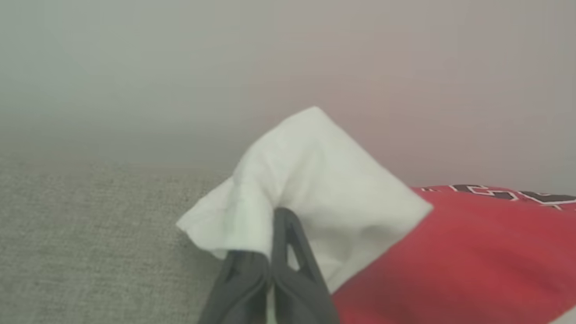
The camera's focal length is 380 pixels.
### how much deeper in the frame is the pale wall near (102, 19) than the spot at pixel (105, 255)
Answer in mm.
Roughly 148 mm.

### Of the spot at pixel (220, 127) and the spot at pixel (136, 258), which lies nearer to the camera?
The spot at pixel (136, 258).

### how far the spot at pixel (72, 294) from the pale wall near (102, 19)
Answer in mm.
Roughly 243 mm.

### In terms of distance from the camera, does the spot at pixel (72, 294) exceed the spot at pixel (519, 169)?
No.

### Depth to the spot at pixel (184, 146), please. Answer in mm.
Roughly 381 mm.

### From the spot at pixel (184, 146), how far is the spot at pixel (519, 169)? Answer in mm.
Roughly 354 mm.

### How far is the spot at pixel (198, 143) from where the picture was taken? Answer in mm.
Roughly 379 mm.

